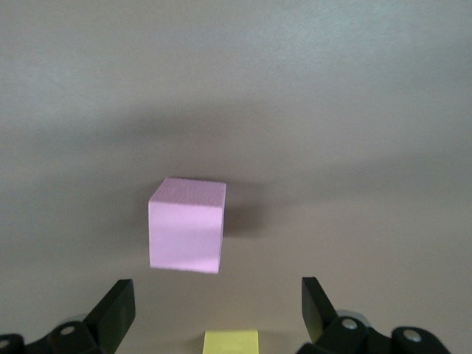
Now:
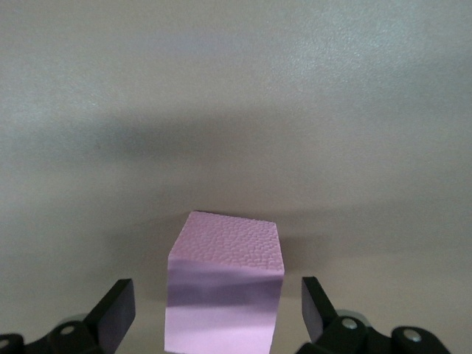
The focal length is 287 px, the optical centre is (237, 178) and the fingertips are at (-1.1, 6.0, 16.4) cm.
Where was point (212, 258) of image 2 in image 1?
[177, 202]
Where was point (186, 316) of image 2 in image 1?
[161, 239]
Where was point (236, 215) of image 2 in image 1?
[198, 179]
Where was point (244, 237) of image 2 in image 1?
[201, 191]
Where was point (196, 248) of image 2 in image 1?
[167, 197]
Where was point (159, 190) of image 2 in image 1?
[143, 164]
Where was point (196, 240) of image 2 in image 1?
[168, 193]
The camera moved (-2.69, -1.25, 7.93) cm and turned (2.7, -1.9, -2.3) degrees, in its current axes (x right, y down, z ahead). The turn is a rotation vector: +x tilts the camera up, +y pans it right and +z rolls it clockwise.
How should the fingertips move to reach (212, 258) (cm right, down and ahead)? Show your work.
Same point in image 1: (177, 202)
Lens distortion: small
With the camera's turn undone = (177, 202) rotated by (-2.7, 1.9, 2.3) degrees = (185, 213)
Parallax in y = 213 - 258 = -45 px
Pixels from centre = 213 - 178 = 35 px
Depth = (focal length · move down - pixels from centre · move ahead) / parallax = (287 · (-1.25) - 35 · 7.93) / (-45) = (-358.75 - 277.55) / (-45) = -636.3 / (-45) = 14.1 cm
Right of the camera = (x - centre x) · depth / focal length = (212 - 237) · 14.1 / 287 = -1.2 cm
Down from the camera = (y - centre y) · depth / focal length = (258 - 178) · 14.1 / 287 = 3.9 cm
From the fingertips = (right, down, depth) - fingertips = (-1.2, 3.9, 14.1) - (-1.1, 6.0, 16.4) = (-0.1, -2.1, -2.3) cm
Is that point where the fingertips would close? no
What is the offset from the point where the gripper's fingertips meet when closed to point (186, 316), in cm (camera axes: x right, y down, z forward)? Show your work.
Same point in image 1: (161, 239)
Lens distortion: small
With the camera's turn undone = (161, 239) rotated by (-2.7, 1.9, 2.3) degrees = (168, 250)
Parallax in y = 250 - 316 = -66 px
Pixels from centre = 250 - 178 = 72 px
Depth = (focal length · move down - pixels from centre · move ahead) / parallax = (287 · (-1.25) - 72 · 7.93) / (-66) = (-358.75 - 570.96) / (-66) = -929.71 / (-66) = 14.1 cm
Right of the camera ≈ -2.6 cm
Down from the camera ≈ 6.9 cm
From the fingertips = (right, down, depth) - fingertips = (-2.6, 6.9, 14.1) - (-1.1, 6.0, 16.4) = (-1.5, 0.9, -2.3) cm
Is that point where the fingertips would close? yes
